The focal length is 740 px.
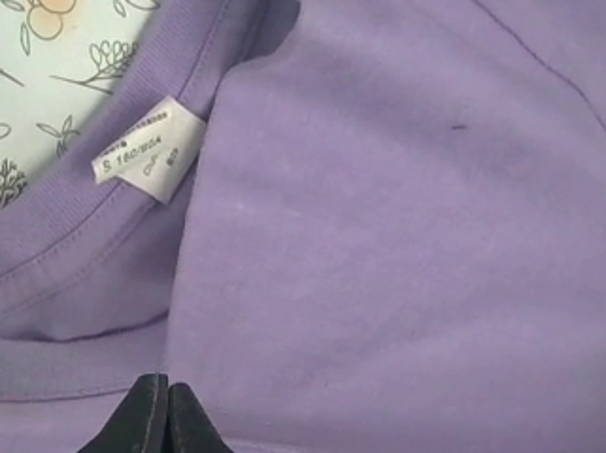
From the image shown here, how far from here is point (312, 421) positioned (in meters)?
0.231

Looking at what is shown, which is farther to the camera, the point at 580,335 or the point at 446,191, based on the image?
the point at 580,335

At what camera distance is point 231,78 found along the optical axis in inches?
7.70

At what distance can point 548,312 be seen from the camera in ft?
0.868

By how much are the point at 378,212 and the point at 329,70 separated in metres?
0.046

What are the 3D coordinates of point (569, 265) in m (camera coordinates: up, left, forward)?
(-0.014, -0.087, 0.263)

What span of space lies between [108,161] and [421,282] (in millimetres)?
107

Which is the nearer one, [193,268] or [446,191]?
[193,268]

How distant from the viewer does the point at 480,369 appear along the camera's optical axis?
0.257 meters

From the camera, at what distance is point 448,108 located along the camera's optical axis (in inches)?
8.74

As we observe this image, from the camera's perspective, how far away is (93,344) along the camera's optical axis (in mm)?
198

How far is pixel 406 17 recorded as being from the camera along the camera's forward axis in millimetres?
213

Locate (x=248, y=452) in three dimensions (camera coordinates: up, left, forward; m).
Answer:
(-0.068, 0.016, 0.220)

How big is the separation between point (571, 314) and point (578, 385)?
2.9 centimetres

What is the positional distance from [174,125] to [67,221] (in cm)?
3.8

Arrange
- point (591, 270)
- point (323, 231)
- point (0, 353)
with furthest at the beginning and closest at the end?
point (591, 270) > point (323, 231) > point (0, 353)

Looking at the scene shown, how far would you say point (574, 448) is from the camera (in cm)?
28.5

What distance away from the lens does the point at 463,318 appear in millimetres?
249

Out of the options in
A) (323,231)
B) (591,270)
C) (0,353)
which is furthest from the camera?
(591,270)

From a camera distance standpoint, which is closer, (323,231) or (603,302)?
(323,231)

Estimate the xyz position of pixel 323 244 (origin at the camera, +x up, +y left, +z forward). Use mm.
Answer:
(-5, -5, 218)

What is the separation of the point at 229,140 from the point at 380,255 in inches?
2.42
